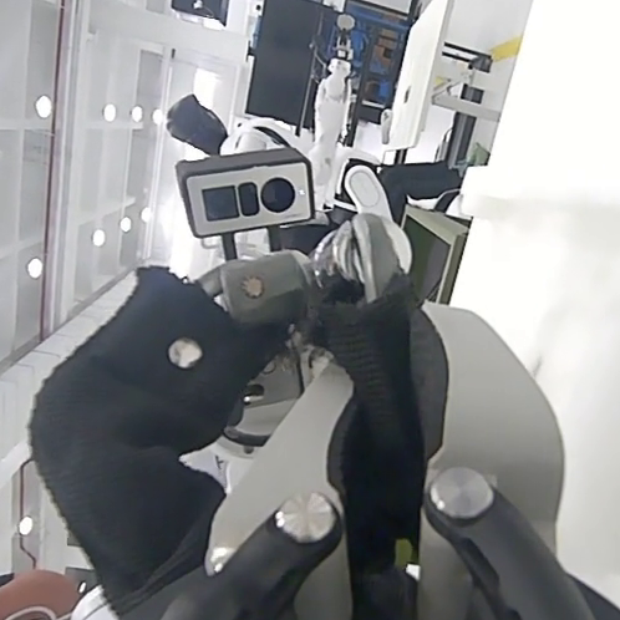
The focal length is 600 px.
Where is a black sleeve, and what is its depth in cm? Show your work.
Position in the image: (117, 417)
Edges: (91, 557), (191, 283)
Size in the image = √((191 − 91)² + (557 − 283)²) = 292 px
Real size ≈ 5.4 cm
Distance = focal length × real size ÷ size in the image = 600 × 5.4 ÷ 292 = 11.1 cm
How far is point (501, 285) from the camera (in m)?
0.414
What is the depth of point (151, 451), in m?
0.109
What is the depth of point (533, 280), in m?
0.365
